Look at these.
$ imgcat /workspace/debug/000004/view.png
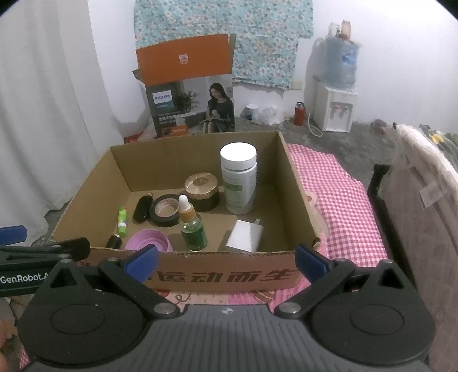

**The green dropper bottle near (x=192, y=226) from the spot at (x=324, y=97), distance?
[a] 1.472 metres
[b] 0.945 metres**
a

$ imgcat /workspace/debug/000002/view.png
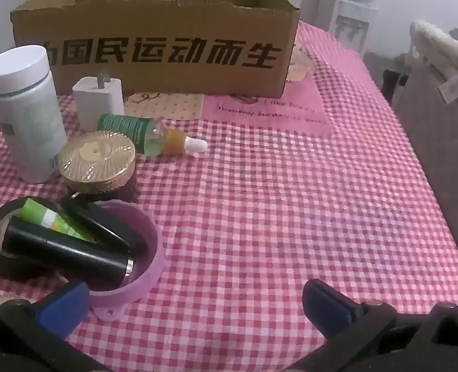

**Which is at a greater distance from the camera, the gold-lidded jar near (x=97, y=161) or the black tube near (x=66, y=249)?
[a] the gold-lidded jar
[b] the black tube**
a

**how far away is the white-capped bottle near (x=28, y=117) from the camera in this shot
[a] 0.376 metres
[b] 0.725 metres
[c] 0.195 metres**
c

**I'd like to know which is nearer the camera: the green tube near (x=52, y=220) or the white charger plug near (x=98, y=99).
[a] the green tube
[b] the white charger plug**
a

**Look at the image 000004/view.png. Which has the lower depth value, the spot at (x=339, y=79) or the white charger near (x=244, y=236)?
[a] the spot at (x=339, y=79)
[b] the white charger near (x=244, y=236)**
b

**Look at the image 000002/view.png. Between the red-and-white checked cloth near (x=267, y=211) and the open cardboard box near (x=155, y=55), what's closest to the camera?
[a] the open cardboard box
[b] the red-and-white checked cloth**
b

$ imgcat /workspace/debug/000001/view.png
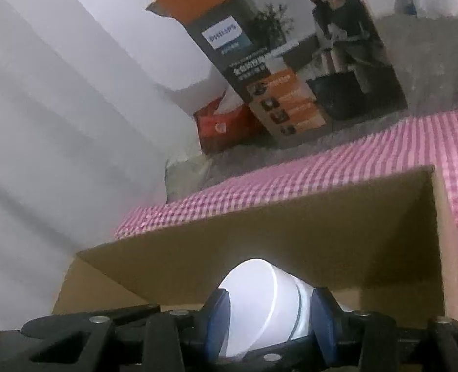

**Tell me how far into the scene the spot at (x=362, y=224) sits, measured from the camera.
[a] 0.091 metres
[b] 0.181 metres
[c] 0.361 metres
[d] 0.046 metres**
b

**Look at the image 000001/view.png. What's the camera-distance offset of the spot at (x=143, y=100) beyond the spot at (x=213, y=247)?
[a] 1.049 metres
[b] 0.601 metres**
a

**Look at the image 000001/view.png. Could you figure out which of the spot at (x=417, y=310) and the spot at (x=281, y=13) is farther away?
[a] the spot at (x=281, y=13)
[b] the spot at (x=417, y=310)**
a

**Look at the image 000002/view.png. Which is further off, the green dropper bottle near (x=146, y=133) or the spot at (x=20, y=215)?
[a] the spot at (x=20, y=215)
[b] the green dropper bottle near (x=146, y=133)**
b

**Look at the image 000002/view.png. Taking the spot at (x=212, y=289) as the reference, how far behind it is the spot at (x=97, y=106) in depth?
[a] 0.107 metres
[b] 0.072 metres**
b

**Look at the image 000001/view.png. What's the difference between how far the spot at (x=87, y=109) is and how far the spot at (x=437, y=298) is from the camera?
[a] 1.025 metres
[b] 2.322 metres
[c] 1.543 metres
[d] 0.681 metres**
a

